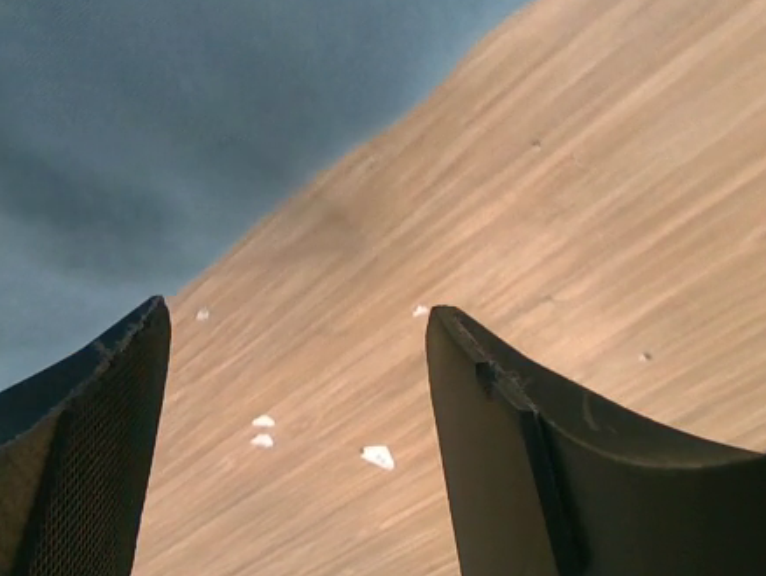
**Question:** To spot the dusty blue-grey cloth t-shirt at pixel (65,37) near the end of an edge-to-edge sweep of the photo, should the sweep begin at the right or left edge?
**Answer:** right

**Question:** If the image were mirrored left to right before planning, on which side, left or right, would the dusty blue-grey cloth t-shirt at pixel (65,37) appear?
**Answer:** right

